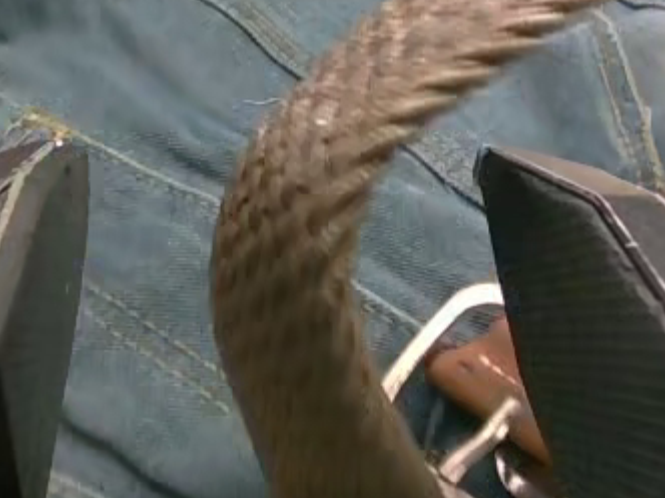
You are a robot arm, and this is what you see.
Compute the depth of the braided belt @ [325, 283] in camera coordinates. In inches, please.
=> 3.0 in
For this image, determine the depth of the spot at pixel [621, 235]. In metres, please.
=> 0.073 m
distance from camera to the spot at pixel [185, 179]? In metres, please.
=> 0.209 m
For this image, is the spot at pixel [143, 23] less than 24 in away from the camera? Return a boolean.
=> true
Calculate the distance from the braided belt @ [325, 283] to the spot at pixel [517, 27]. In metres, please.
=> 0.033 m
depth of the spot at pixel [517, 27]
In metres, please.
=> 0.082 m
